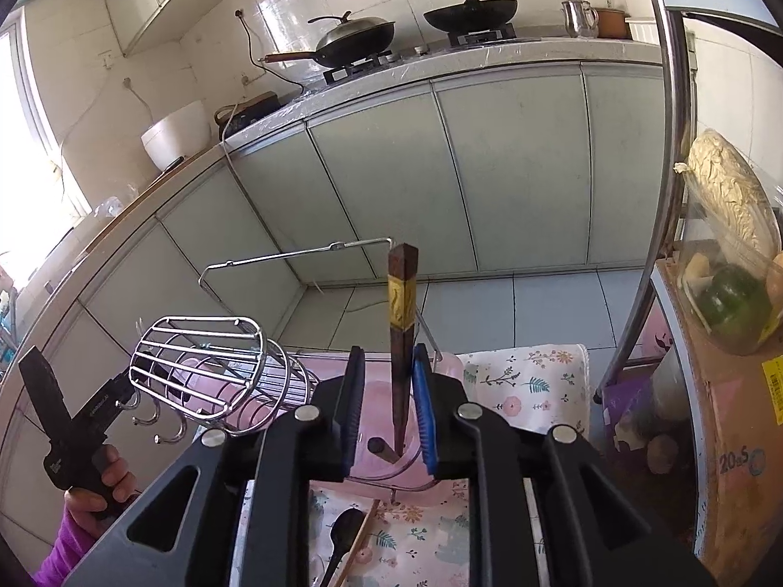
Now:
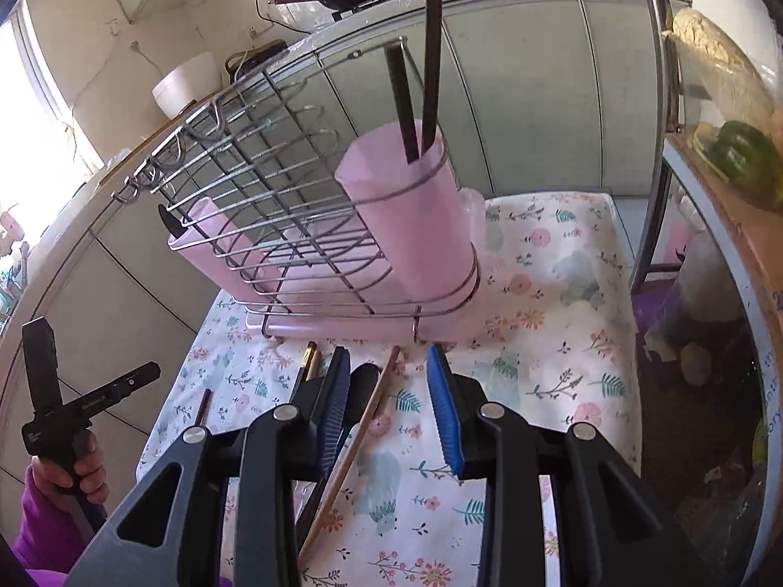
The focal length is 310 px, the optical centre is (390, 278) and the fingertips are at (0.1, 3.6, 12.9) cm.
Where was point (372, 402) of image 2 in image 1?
[358, 539]
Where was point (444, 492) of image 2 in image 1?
out of view
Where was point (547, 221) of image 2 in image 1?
[521, 389]
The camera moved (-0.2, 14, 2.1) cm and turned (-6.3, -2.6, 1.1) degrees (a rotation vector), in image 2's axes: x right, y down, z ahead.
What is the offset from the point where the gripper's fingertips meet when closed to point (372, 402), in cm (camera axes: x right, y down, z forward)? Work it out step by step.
Same point in image 1: (358, 539)
Lens distortion: too large to triangulate
Depth ≈ 23.5 cm
Right of the camera ≈ -1.4 cm
Down from the camera ≈ 10.1 cm
From the fingertips = (right, down, depth) - fingertips = (-1.4, 10.1, 23.5) - (0.1, 3.6, 12.9) = (-1.5, 6.5, 10.6) cm
Would closing now pinch that exact spot? no
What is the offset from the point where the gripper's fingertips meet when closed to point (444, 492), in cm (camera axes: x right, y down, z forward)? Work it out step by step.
Same point in image 1: out of view, so can't triangulate
Depth ≈ 17.4 cm
Right of the camera ≈ 3.7 cm
Down from the camera ≈ 14.8 cm
From the fingertips = (right, down, depth) - fingertips = (3.7, 14.8, 17.4) - (0.1, 3.6, 12.9) = (3.6, 11.2, 4.5) cm
Would closing now pinch that exact spot? no
